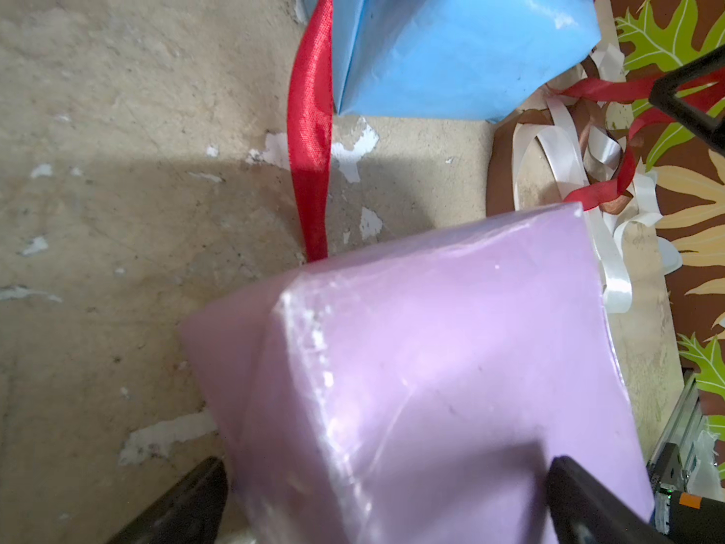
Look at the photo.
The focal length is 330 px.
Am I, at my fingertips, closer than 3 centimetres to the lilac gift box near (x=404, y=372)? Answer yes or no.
no
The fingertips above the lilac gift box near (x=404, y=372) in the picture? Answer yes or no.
no
